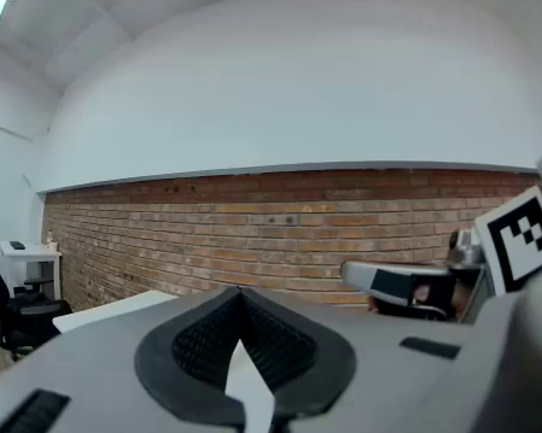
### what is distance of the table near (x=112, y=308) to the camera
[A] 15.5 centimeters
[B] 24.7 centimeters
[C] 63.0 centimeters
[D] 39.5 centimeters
[C] 63.0 centimeters

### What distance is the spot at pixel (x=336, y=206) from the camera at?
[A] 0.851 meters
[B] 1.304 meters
[A] 0.851 meters

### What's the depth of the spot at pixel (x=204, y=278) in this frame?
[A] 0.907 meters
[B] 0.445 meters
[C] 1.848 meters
[A] 0.907 meters

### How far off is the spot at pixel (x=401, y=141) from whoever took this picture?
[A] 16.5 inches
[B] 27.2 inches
[B] 27.2 inches

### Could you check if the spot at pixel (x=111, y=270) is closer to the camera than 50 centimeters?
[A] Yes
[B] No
[B] No

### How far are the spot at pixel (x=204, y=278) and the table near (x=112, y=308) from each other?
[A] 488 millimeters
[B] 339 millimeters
[A] 488 millimeters

